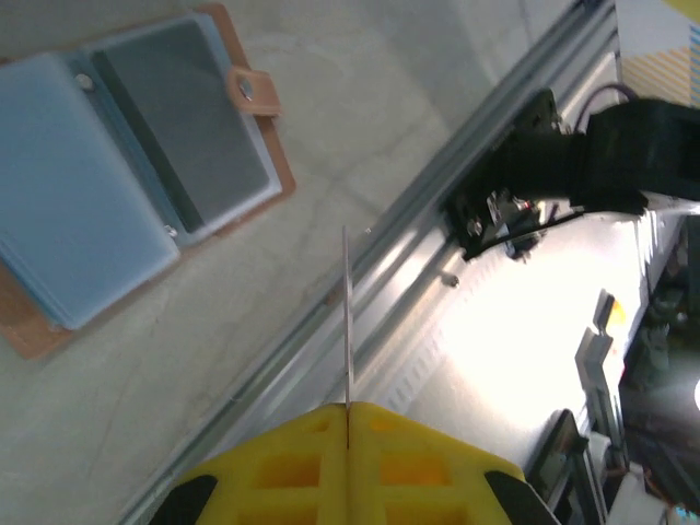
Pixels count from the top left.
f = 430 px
[request] How far does the spot at (73, 116) lie from the point of view of this shot? Tell me briefly.
[reply] About 17.2cm.
[request] Between the dark grey card at (185, 120) and the spot at (349, 22), which is at greater depth? Tell me briefly.
[reply] The spot at (349, 22) is further away.
[request] Figure out whether the spot at (267, 438) or the spot at (115, 27) is nearer the camera. Tell me briefly.
[reply] The spot at (267, 438) is nearer the lens.
[request] Report the depth value at the spot at (149, 387). Tell me briefly.
[reply] That's 22.2cm.
[request] How far is the dark grey card at (185, 120) away from the spot at (115, 27)? Tell me briefly.
[reply] I get 4.7cm.
[request] How far is the spot at (253, 158) from where the picture was taken? Tell me briefly.
[reply] Roughly 23.3cm.
[request] In this picture, how far from the camera is the spot at (84, 467)? Tell me briefly.
[reply] Estimated at 20.7cm.
[request] Estimate the distance that separates the spot at (349, 22) and the spot at (267, 438). Tell me briefly.
[reply] I'd say 27.1cm.
